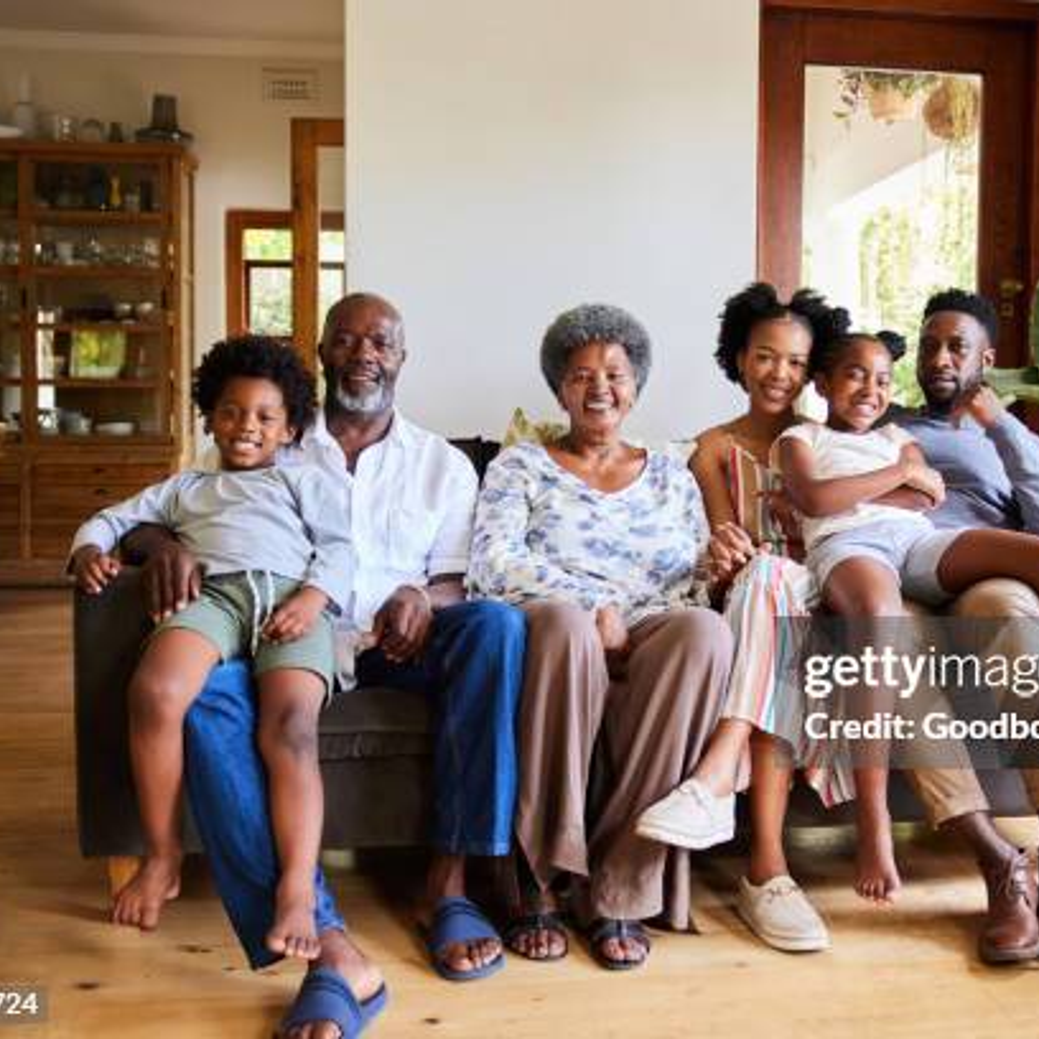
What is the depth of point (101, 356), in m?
6.922
